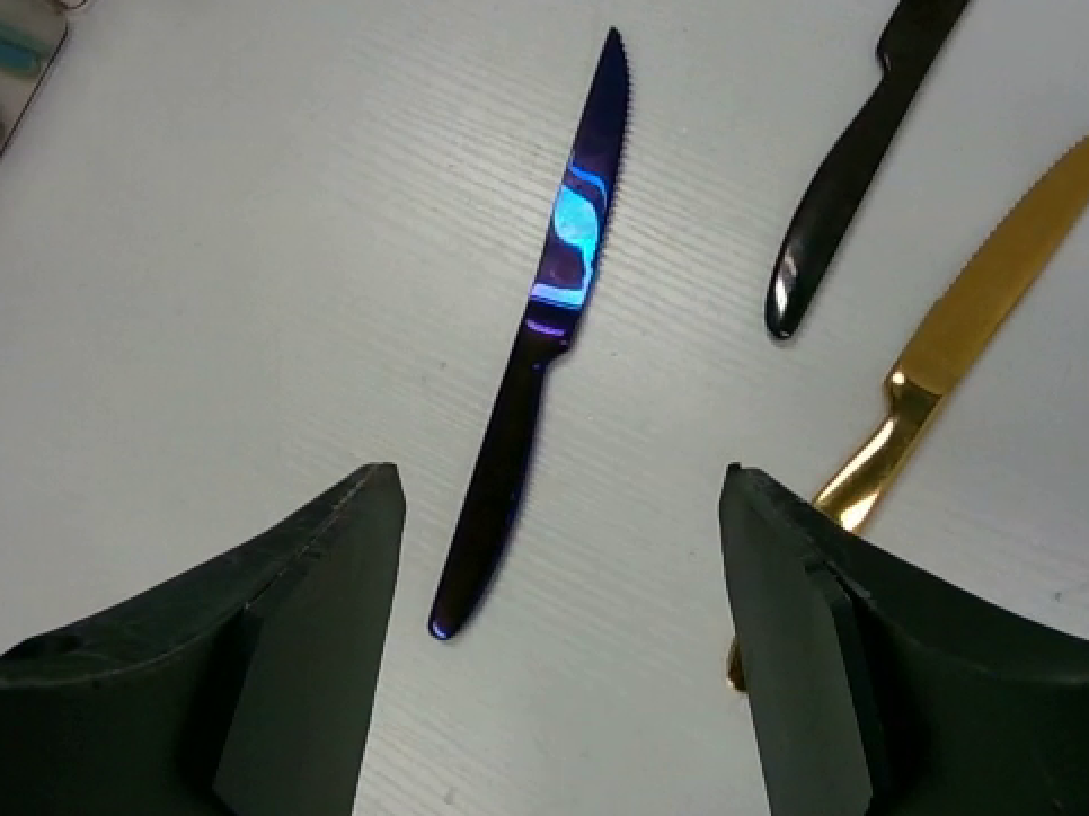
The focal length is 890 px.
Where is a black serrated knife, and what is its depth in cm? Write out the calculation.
Position in the image: (567, 273)
Edge pixels: (456, 632), (626, 66)
Span in pixels = √((626 - 456)² + (632 - 66)²) = 591 px
Actual span ≈ 19.7 cm
Distance = focal length · actual span / span in pixels = 890 · 19.7 / 591 = 29.7 cm
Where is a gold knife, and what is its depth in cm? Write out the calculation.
Position in the image: (948, 343)
Edge pixels: (952, 286), (1002, 321)
Span in pixels = √((1002 - 952)² + (321 - 286)²) = 61 px
Actual span ≈ 1.8 cm
Distance = focal length · actual span / span in pixels = 890 · 1.8 / 61 = 26.3 cm
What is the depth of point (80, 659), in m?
0.07
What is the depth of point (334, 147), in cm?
32.5
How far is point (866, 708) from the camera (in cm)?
7.6
